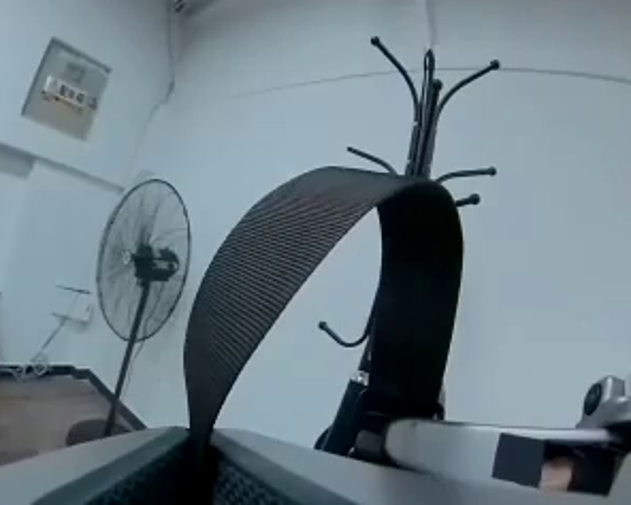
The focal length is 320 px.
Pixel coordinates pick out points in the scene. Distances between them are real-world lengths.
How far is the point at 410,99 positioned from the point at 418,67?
0.175m

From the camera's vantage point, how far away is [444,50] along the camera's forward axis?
142.0cm

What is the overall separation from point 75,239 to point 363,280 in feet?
6.054

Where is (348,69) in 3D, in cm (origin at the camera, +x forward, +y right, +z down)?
(159.2, 20.9, -91.5)

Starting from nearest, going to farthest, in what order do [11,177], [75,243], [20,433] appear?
1. [20,433]
2. [11,177]
3. [75,243]

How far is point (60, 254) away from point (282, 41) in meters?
1.998

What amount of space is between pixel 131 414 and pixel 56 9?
2.738 metres

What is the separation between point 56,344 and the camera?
1721 mm

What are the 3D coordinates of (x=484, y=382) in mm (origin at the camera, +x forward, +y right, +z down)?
(1090, 600, 424)

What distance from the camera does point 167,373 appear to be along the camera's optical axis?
1.633 m

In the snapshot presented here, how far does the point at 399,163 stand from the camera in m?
1.394

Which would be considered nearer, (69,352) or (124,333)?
(124,333)

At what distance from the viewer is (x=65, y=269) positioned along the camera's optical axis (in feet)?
5.661

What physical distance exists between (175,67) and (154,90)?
29.7 centimetres

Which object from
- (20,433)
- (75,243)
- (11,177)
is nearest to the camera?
(20,433)

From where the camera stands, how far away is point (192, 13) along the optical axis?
88.65 inches

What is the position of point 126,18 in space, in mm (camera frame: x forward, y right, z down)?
(1790, -1209, -1769)

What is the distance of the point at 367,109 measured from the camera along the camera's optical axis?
1507mm

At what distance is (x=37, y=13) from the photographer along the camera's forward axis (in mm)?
1229

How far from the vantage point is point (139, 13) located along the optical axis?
1874 millimetres

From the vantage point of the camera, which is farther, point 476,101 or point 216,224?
point 216,224

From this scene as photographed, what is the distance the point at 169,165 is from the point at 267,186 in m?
0.846
